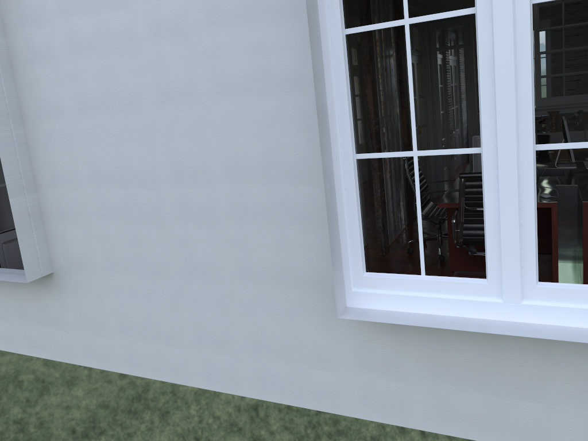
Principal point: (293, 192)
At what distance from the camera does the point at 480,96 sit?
201cm

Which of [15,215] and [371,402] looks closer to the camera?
[371,402]

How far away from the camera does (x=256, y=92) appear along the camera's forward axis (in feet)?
8.42

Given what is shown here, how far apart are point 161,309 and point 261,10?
6.20 feet

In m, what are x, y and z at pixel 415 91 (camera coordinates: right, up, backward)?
(1.64, 1.35, -6.85)

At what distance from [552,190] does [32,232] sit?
3936 millimetres

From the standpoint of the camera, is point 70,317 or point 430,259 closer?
point 70,317

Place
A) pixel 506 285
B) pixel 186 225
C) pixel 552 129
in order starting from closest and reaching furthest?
pixel 506 285
pixel 186 225
pixel 552 129

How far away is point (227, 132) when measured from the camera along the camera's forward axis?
269cm

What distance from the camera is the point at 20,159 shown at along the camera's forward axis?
3.35m

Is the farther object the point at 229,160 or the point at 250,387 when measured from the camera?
the point at 250,387

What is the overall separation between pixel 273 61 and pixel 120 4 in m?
1.00

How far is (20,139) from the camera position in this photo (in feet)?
11.0

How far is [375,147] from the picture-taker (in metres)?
5.06

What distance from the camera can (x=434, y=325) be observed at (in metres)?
2.16

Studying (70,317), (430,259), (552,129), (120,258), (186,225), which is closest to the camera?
(186,225)

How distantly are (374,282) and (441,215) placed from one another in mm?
2712

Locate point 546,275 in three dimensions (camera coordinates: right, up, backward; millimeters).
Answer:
(2131, -706, -4283)

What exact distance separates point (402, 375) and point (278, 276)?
80 cm

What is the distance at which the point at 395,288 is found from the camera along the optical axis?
2335mm

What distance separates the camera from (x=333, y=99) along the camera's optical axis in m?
2.26

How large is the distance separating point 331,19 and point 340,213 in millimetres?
863

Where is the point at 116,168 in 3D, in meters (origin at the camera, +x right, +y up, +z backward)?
(-1.08, 0.14, -3.09)
